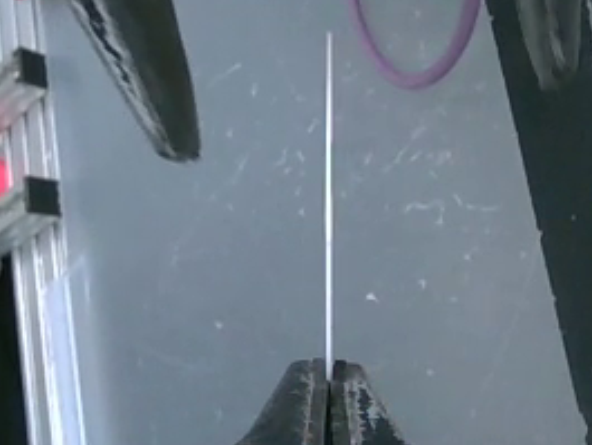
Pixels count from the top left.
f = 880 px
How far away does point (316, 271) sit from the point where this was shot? 47.4 cm
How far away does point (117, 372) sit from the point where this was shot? 61.0 cm
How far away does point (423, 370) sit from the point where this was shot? 41.5 cm
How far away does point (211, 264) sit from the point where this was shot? 54.3 cm
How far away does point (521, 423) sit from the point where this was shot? 37.3 cm
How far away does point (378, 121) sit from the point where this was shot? 45.0 cm
